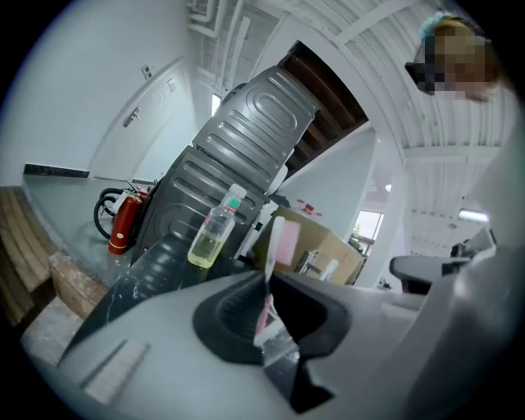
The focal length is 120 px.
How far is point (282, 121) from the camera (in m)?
0.658
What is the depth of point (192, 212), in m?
0.555
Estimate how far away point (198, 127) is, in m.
2.900
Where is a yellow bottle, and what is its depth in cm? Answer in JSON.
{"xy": [216, 237], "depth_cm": 26.2}
